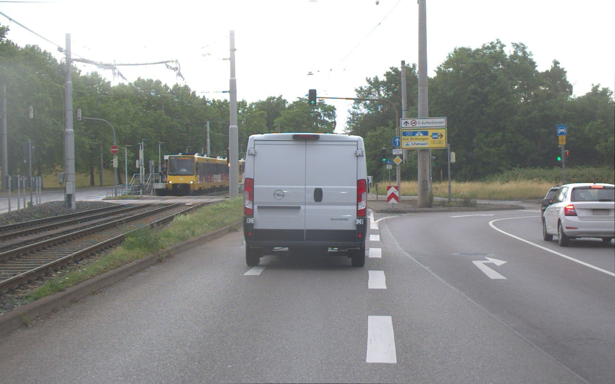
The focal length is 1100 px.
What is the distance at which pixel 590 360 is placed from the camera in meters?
9.38

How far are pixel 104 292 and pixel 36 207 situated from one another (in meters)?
32.0

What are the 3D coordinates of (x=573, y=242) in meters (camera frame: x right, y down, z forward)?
(6.01, 1.20, 24.59)

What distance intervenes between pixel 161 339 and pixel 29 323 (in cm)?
139

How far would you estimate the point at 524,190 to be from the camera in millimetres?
71905

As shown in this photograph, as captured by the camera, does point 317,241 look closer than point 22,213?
Yes

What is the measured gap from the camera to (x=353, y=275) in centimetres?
1719

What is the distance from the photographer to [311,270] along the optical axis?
18.1 metres

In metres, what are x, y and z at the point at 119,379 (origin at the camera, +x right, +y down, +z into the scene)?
(-1.40, 1.43, 8.26)

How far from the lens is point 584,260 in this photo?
21.0 meters

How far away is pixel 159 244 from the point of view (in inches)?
769

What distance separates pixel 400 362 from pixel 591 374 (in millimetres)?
1547

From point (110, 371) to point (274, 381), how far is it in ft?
4.48

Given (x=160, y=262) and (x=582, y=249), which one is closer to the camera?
(x=160, y=262)

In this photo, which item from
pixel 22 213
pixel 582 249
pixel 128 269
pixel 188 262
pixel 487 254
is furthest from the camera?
pixel 22 213

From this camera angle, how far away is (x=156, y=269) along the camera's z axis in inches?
708

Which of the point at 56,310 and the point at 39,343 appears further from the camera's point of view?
the point at 56,310

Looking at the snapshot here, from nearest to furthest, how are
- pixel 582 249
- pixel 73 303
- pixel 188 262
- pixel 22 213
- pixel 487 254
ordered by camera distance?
pixel 73 303 → pixel 188 262 → pixel 487 254 → pixel 582 249 → pixel 22 213

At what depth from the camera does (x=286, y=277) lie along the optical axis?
17026 mm

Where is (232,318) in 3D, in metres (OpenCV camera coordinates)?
(-0.78, 1.39, 11.75)

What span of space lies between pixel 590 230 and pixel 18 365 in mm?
17509

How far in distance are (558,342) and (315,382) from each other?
3.02 metres

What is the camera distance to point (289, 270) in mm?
18112
